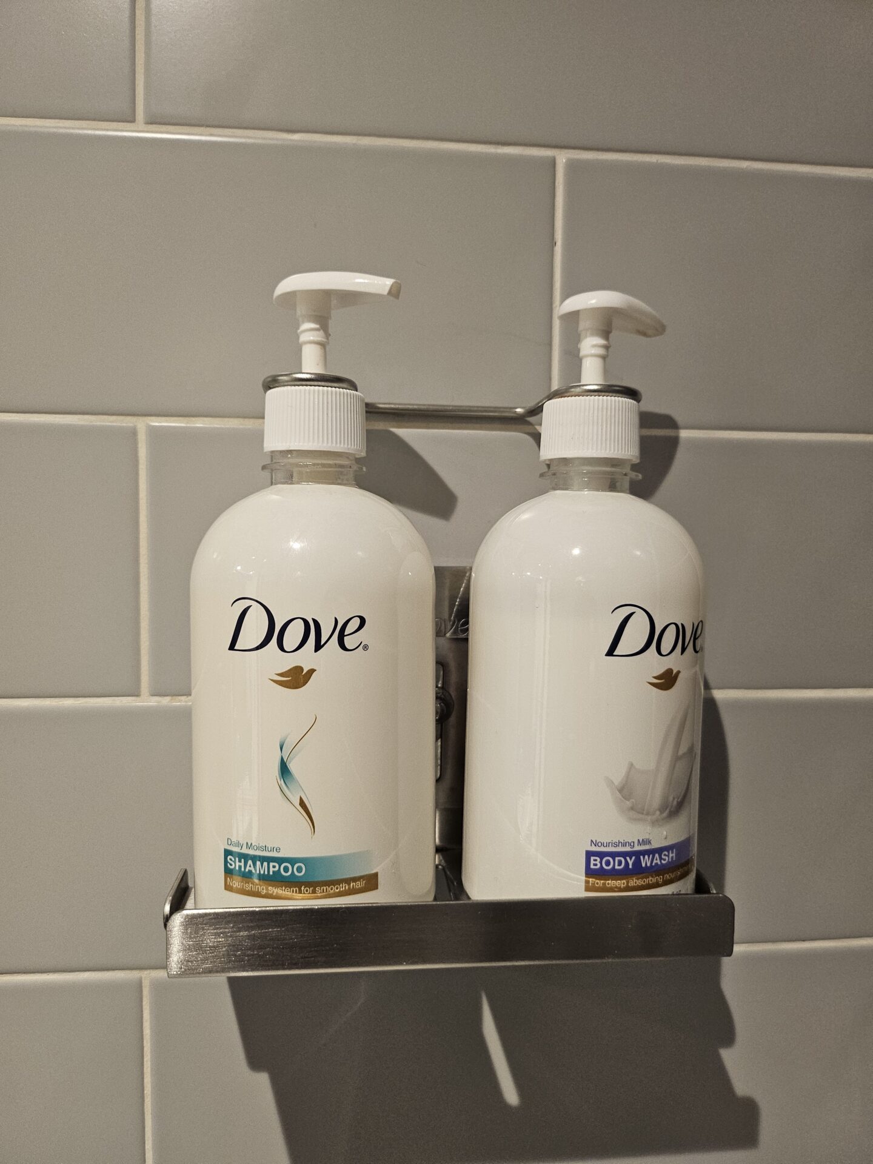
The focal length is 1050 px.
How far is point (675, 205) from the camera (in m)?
0.42
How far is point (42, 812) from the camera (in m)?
0.41
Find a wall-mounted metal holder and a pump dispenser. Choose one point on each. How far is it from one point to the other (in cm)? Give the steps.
Wall-mounted metal holder: pixel (453, 906), depth ≈ 33.5 cm
Pump dispenser: pixel (312, 658), depth ≈ 32.4 cm
Gap in the image plane ≈ 9.1 cm
Depth gap = 33.5 - 32.4 = 1.1 cm
Total distance = √(gap in the image plane² + depth gap²) = √(9.1² + 1.1²) = 9.2 cm
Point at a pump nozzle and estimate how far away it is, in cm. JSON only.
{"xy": [326, 302], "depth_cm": 35.5}
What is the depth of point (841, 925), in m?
0.44
